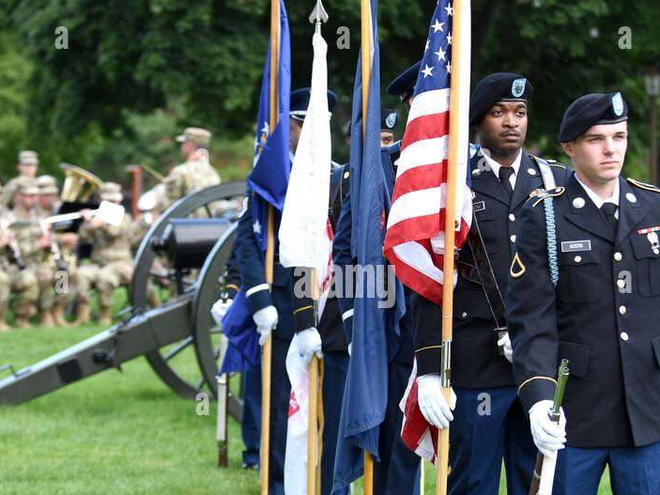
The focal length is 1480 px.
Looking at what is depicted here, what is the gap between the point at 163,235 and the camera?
11.6 meters

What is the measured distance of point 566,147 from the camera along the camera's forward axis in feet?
17.3

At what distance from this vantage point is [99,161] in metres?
58.8

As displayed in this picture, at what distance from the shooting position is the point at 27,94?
28582mm

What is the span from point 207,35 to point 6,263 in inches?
193

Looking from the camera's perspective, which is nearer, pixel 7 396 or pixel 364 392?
pixel 364 392

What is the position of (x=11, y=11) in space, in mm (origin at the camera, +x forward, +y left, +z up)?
(26708, 5662, 4184)

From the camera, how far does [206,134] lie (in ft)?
55.6

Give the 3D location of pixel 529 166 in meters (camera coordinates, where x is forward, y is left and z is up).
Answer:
(6.29, -0.85, 0.34)

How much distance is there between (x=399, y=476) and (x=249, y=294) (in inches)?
79.4

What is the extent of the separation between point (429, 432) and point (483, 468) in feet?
1.05

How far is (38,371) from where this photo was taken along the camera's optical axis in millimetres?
11667

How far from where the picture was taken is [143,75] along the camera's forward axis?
884 inches

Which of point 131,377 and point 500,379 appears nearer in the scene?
point 500,379

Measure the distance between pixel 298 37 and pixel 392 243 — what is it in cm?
1898

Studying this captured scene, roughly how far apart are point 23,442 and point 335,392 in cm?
366

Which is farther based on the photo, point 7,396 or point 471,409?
point 7,396

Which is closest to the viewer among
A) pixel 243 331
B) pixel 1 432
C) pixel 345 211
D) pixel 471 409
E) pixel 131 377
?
pixel 471 409

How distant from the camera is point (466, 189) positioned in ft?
20.2

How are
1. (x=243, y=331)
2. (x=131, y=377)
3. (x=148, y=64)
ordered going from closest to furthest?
1. (x=243, y=331)
2. (x=131, y=377)
3. (x=148, y=64)

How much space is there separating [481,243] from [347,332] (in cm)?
145

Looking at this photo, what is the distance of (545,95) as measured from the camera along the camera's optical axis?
26.6 meters

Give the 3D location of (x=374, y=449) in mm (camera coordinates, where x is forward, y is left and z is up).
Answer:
(6907, -207, -945)
